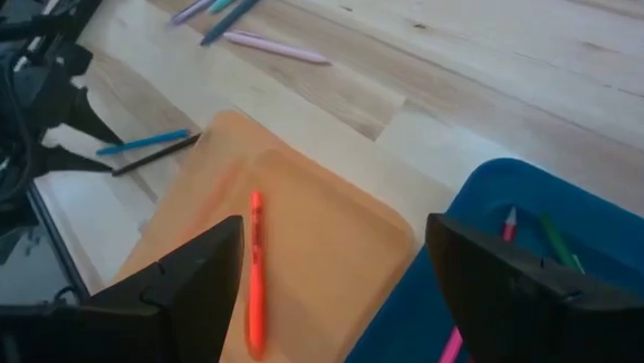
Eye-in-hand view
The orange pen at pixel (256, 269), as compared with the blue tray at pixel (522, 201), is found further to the left in the image.
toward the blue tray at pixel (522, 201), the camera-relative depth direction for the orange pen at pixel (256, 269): closer
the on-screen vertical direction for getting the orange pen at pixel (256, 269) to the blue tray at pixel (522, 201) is up
